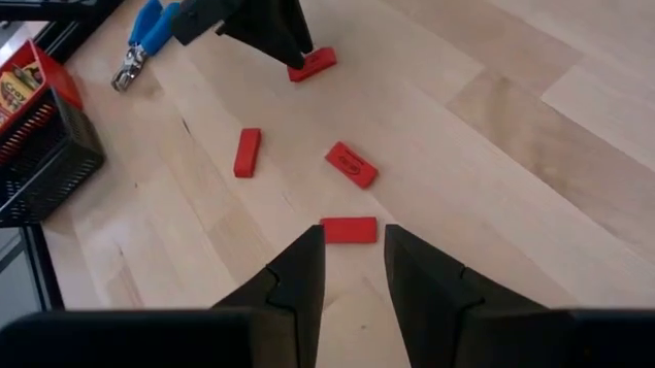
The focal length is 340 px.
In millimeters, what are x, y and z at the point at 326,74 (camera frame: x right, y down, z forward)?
(-1, -108, 330)

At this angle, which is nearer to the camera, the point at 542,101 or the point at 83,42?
the point at 542,101

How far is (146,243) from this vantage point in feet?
1.150

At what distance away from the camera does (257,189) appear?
320 mm

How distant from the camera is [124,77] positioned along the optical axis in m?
0.431

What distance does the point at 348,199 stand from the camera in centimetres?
28.4

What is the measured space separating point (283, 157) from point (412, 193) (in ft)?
0.413

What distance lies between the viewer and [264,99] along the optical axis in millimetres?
350

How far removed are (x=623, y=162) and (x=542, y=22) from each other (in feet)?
0.419

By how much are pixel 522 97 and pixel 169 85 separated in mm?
382

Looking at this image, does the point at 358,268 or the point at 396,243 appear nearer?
the point at 396,243

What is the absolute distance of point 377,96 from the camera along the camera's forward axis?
0.996 ft

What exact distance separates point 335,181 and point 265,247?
0.281 ft

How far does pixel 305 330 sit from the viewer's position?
0.067m

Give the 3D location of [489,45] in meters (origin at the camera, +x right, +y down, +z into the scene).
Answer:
(0.135, -0.116, 0.280)

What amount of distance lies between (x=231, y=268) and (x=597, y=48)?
343 mm

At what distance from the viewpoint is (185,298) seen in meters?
0.314

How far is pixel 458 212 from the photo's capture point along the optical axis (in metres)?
0.250

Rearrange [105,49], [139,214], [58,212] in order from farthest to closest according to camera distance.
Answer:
1. [105,49]
2. [58,212]
3. [139,214]

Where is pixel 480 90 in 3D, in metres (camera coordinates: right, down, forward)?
(0.124, -0.076, 0.272)

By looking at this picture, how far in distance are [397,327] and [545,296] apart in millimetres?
99

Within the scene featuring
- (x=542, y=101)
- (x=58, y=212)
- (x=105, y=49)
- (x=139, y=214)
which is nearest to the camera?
(x=542, y=101)

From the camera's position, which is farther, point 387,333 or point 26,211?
point 26,211
